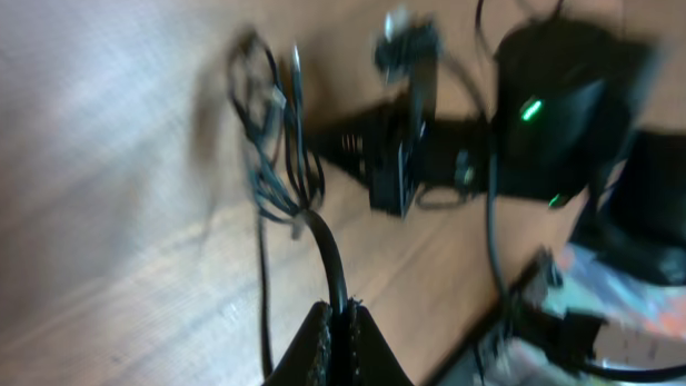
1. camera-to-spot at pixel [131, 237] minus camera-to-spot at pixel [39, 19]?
Approximately 4.6 cm
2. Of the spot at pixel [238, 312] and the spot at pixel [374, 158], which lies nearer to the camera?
The spot at pixel [374, 158]
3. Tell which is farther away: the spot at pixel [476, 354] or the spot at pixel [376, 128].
The spot at pixel [476, 354]
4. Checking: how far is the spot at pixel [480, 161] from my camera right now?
Approximately 24.3 cm
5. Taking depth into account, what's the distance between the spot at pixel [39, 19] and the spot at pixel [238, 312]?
Approximately 25.3 cm
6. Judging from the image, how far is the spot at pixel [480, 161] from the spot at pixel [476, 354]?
Approximately 41.0 cm
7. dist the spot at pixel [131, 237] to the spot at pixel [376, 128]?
Approximately 19.6 cm
